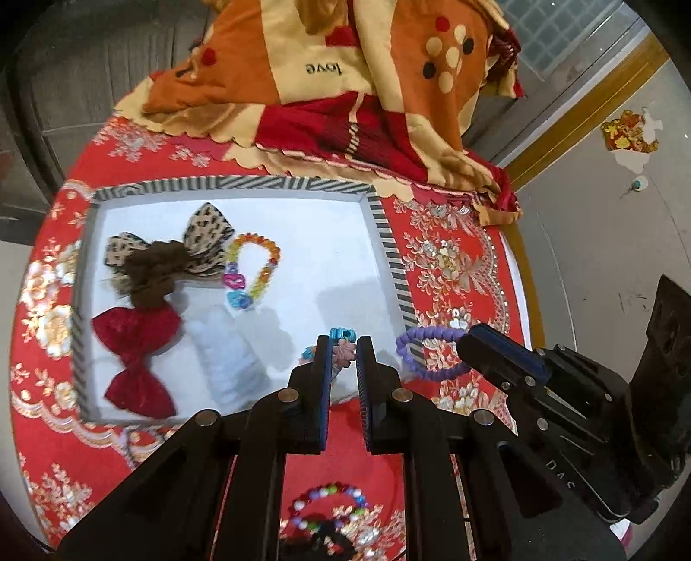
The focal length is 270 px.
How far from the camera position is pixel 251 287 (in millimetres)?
244

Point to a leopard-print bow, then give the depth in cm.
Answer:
(207, 240), 22.8 cm

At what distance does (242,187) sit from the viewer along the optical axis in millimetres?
257

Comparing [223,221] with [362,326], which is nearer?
[223,221]

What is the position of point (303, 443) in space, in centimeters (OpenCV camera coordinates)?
(-1.1, 4.5, 6.4)

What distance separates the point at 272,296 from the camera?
25.0 cm

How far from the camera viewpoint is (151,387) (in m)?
0.166

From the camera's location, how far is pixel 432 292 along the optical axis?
0.336 m

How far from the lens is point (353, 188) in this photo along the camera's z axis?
30.6 centimetres

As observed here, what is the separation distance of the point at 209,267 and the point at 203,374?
0.316 ft

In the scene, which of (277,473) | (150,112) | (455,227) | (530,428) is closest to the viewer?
(277,473)

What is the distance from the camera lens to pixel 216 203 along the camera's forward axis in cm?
25.9

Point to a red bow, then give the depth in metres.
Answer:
(138, 354), 0.167 metres

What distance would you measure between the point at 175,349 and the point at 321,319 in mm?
144

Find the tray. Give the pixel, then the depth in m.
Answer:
[277, 184], 0.268 m

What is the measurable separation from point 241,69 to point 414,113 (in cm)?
27.1

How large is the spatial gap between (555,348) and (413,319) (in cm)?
15.0

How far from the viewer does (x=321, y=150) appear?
34.1 cm

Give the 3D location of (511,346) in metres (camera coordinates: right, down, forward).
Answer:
(0.095, 0.036, 0.124)

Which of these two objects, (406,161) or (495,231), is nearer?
(406,161)

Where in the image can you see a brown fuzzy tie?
(153,272)
